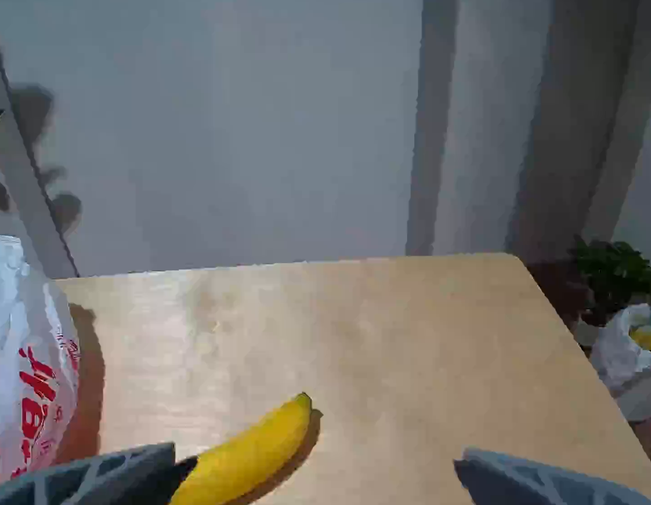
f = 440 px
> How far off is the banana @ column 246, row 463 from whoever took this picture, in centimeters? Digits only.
25.1
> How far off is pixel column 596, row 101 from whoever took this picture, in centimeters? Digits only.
154.4
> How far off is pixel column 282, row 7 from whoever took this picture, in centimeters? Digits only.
119.2
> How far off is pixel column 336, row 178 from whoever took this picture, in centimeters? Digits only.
143.5
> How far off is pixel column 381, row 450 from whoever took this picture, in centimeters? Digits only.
28.8
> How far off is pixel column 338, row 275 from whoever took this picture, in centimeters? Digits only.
47.3
